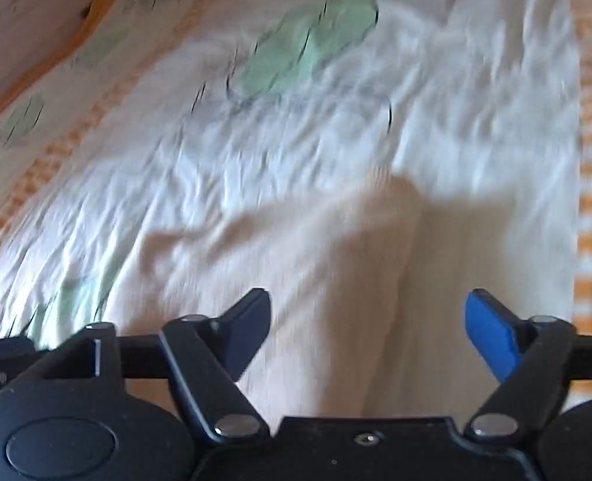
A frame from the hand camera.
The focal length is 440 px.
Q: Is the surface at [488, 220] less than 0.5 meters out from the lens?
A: Yes
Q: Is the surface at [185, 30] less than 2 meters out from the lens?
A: Yes
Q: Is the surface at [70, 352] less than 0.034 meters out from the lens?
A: No
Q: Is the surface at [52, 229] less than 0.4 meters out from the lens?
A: No
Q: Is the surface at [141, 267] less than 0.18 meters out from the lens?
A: No
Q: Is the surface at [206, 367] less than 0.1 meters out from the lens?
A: Yes
